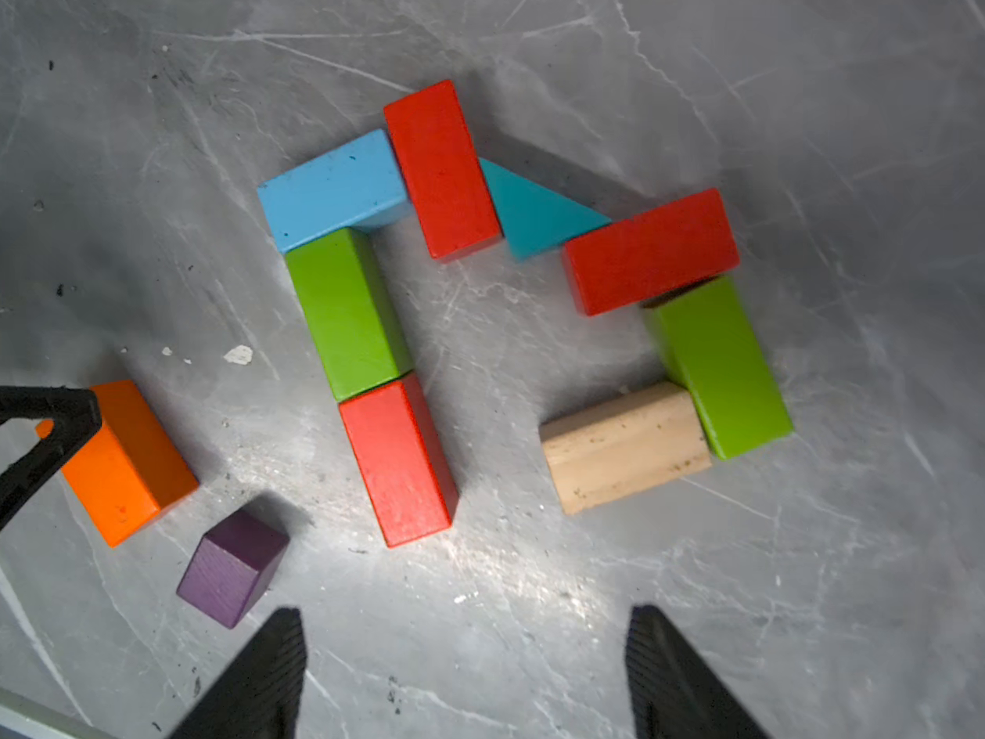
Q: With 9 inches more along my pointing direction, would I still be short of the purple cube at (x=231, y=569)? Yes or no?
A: no
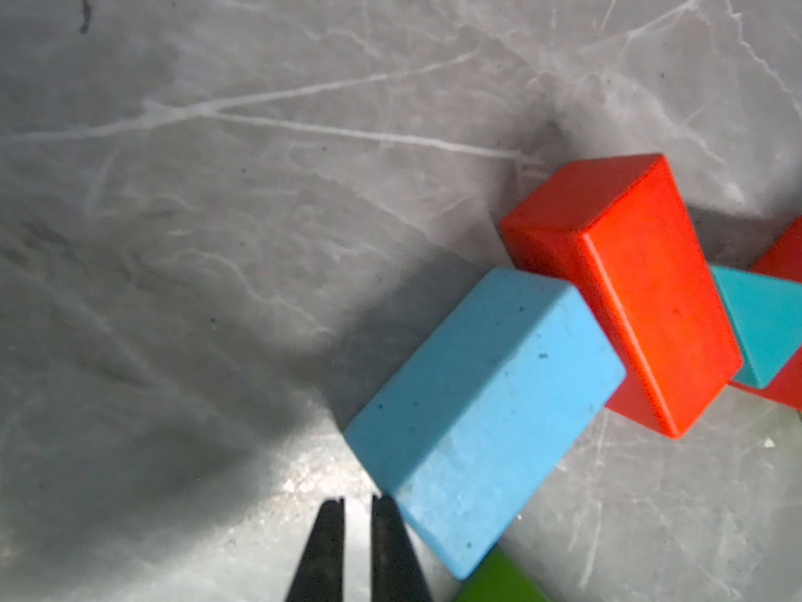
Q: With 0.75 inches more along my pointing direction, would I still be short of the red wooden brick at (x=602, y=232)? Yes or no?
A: yes
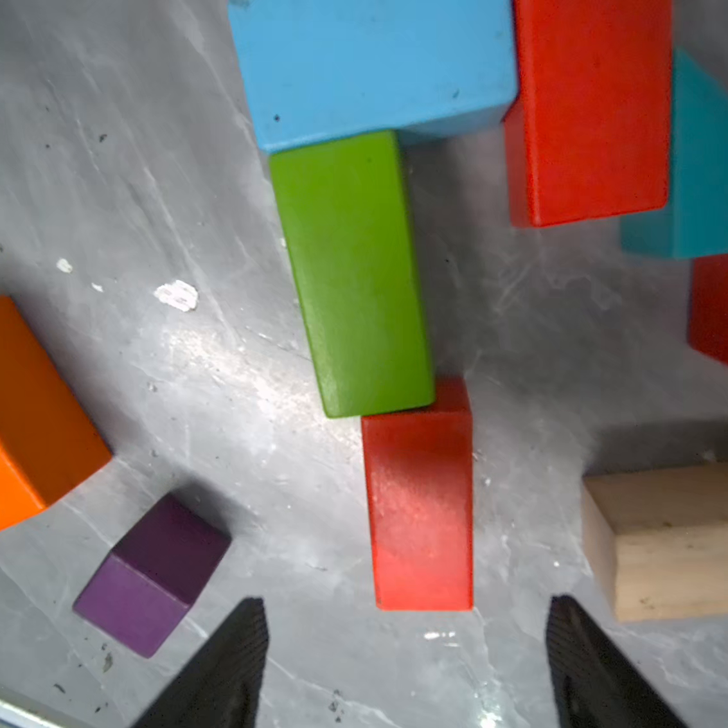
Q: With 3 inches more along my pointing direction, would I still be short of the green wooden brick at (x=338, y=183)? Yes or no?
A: no
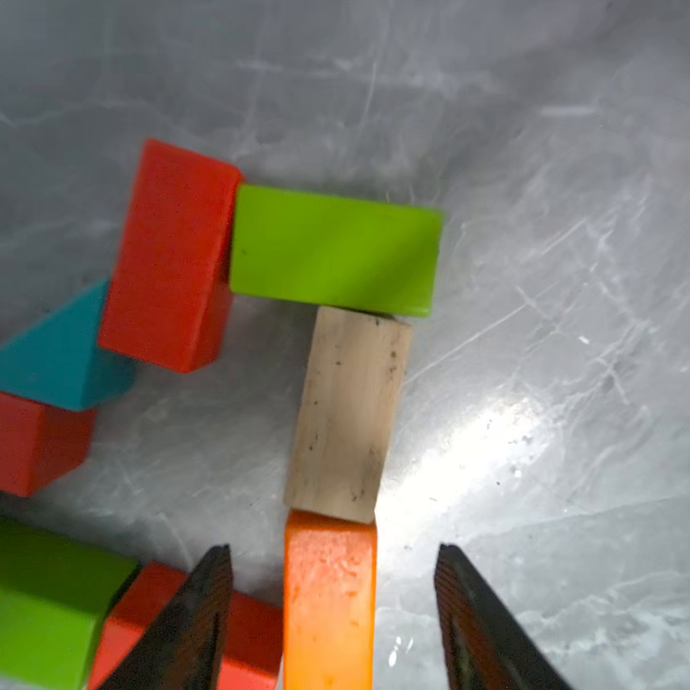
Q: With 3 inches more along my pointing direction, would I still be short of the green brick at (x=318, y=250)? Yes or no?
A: no
